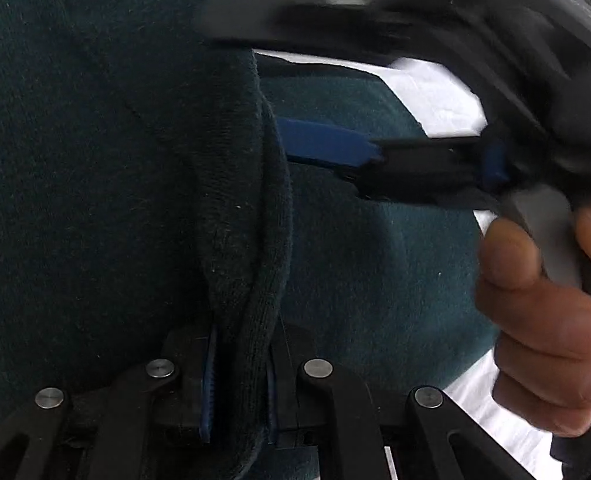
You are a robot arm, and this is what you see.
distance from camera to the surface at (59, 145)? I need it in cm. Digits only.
10.3
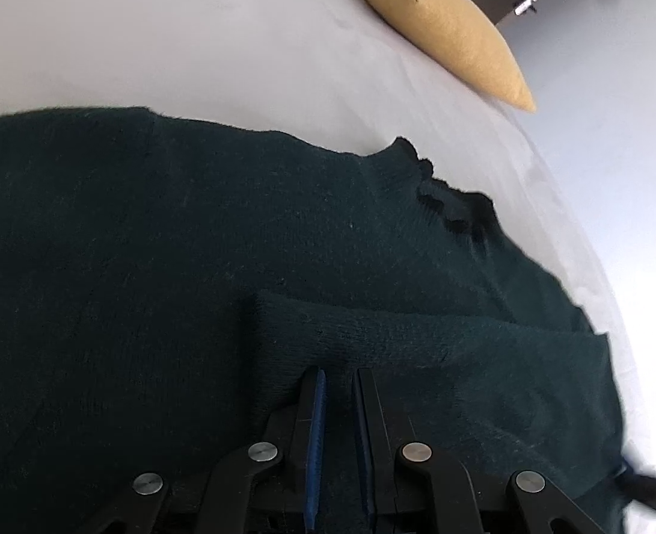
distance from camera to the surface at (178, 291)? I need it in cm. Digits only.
11.6
